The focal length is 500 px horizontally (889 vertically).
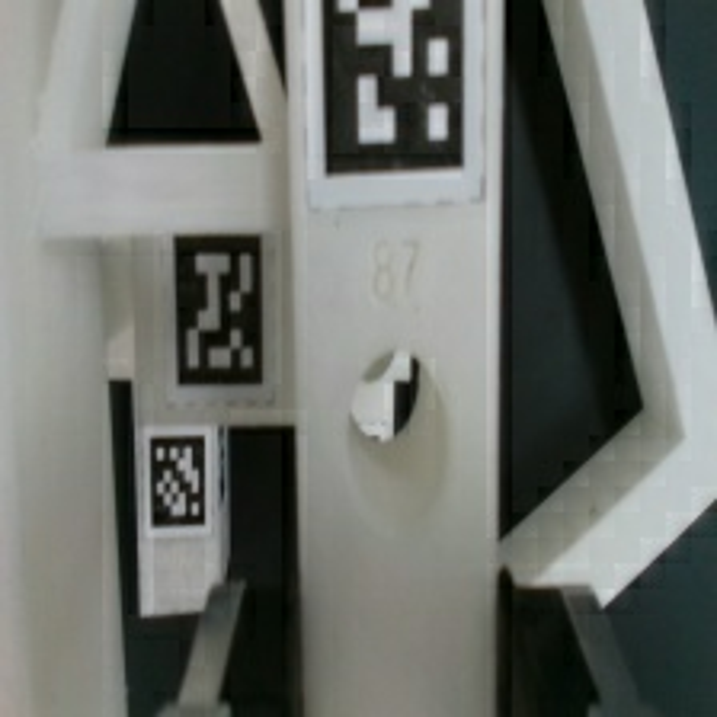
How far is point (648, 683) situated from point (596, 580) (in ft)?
0.22

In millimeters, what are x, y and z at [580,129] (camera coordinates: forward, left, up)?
(213, -91, 53)

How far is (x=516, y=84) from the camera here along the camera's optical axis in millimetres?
215

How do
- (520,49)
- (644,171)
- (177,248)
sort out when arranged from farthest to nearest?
(520,49)
(644,171)
(177,248)

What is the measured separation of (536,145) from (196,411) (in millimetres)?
160

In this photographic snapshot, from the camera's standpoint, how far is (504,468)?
0.23 meters

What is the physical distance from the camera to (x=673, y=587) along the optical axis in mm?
240

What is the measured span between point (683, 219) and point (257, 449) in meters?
0.18

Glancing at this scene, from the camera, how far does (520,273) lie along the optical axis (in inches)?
8.77

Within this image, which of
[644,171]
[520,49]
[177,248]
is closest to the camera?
[177,248]

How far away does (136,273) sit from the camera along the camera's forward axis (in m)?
0.12

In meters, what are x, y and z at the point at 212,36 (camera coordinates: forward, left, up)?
(0.208, 0.062, 0.073)

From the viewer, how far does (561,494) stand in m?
0.23

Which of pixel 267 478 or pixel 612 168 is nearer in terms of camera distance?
pixel 612 168

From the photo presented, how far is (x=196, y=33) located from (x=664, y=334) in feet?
0.65

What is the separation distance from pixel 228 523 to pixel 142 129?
3.95 inches

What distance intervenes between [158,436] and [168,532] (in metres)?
0.02

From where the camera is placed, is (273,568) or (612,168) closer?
(612,168)

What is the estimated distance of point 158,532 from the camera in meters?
0.20

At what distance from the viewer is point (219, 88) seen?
210 mm

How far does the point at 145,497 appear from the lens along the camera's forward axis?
0.641 ft

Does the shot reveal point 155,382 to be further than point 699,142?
No

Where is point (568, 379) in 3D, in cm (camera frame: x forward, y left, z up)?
(22.8, -9.2, -0.7)
